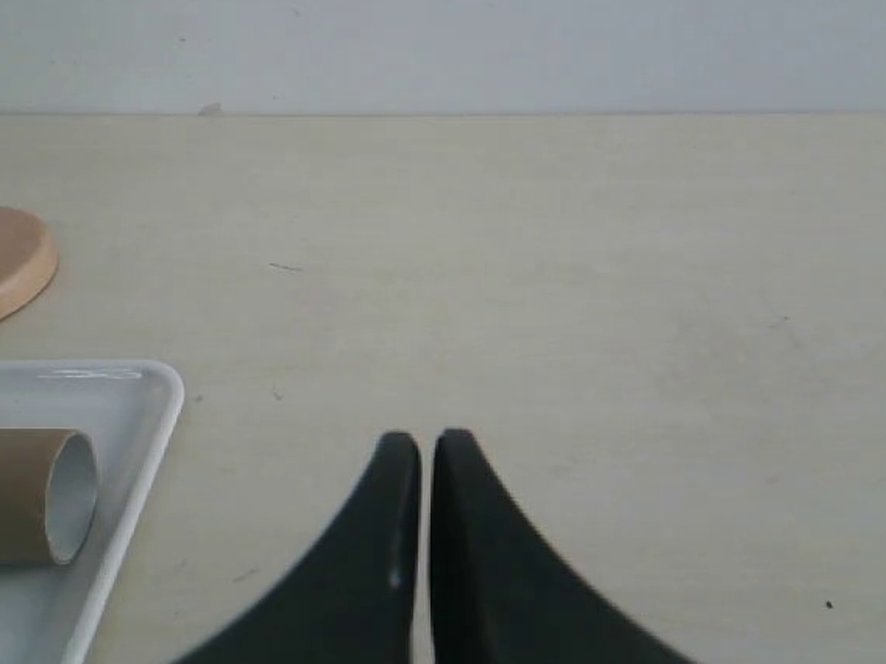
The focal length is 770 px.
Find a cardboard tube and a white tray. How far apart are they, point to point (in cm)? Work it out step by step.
Cardboard tube: pixel (17, 491), depth ≈ 28.5 cm
White tray: pixel (14, 628), depth ≈ 28.8 cm
Offset across the image ≈ 5.2 cm
Depth offset = 28.8 - 28.5 = 0.3 cm
Straight-line distance = √(offset across the image² + depth offset²) = √(5.2² + 0.3²) = 5.2 cm
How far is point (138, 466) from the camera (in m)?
0.35
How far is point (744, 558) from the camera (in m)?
0.31
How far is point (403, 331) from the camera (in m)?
0.43
